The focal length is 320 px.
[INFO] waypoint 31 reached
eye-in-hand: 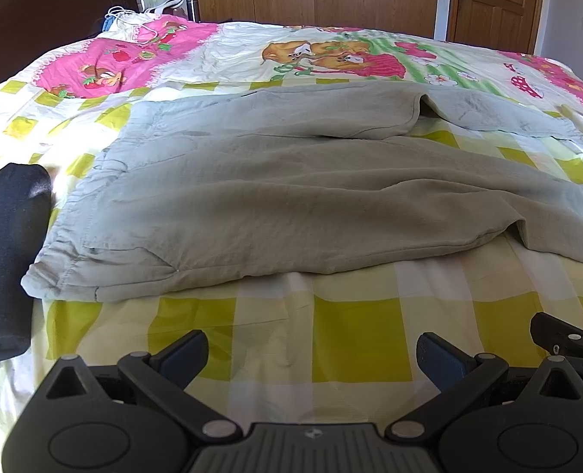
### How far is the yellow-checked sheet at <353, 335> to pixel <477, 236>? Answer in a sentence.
I'd say 11.6 cm.

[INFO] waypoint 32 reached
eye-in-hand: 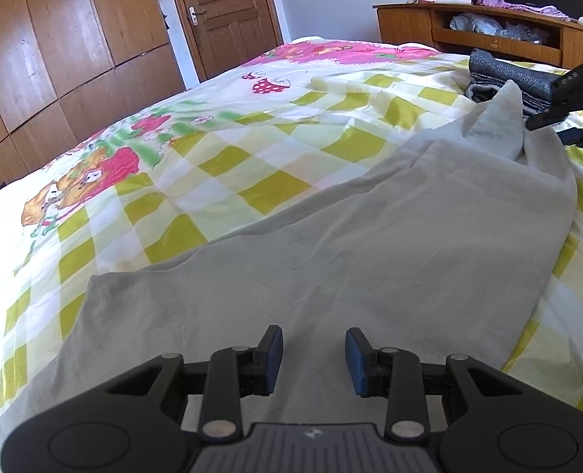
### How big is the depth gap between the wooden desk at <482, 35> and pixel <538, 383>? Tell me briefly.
Approximately 84.0 cm.

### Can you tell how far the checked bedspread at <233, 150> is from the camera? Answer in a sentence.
That's 40.6 cm.

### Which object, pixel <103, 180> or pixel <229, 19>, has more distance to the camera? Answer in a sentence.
Pixel <229, 19> is more distant.

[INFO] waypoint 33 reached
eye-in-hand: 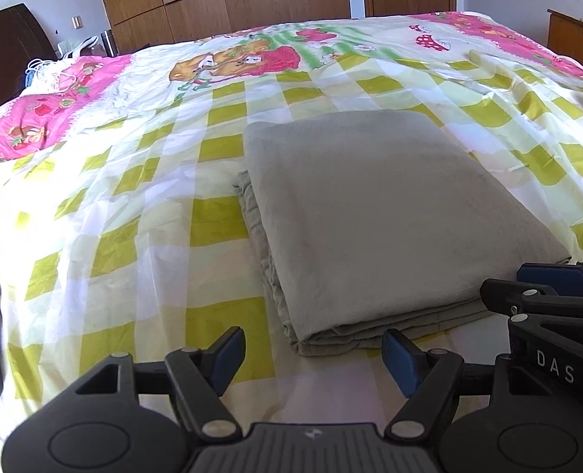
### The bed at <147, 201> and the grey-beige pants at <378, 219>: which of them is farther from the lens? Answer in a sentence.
I think the bed.

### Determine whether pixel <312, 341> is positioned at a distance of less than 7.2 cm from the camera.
no

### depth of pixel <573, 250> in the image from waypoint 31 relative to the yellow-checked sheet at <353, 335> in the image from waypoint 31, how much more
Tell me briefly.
3.1 cm, approximately.

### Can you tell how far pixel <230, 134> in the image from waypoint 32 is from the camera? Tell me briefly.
43.9 cm.

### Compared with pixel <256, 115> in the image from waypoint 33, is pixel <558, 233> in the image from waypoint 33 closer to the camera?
yes

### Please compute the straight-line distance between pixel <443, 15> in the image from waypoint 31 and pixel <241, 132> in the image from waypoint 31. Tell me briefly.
approx 281.3 cm

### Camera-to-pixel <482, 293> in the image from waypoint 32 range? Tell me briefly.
Looks like 17.1 cm.

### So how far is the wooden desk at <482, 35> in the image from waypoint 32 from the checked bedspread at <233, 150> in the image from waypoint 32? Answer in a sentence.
I'd say 126.3 cm.

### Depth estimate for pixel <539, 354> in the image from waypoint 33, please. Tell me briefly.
7.6 cm.

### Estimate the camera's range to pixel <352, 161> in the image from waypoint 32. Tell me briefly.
Around 33.1 cm.

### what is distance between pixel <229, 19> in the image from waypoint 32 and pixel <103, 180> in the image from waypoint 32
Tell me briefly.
Looks like 268.9 cm.

